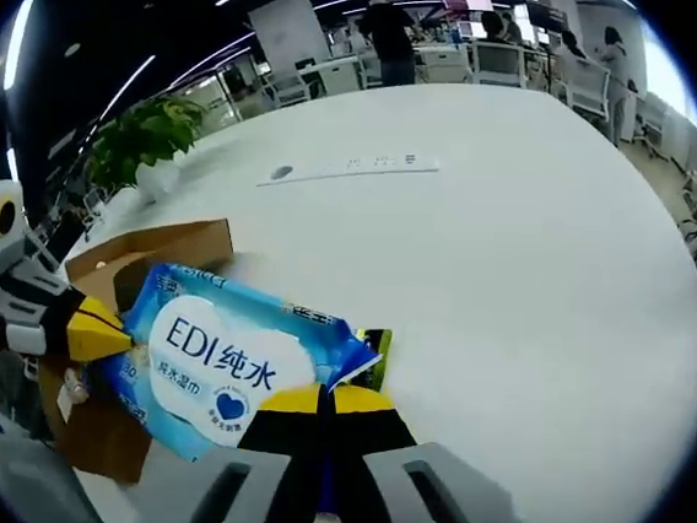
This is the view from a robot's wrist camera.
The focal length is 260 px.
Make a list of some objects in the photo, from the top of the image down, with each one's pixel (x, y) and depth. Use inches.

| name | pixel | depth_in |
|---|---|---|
| white office chair | [369, 65] | 84.4 |
| white office chair | [341, 79] | 90.0 |
| white office chair | [288, 89] | 102.3 |
| green potted plant | [139, 147] | 18.4 |
| green black packet | [379, 340] | 6.7 |

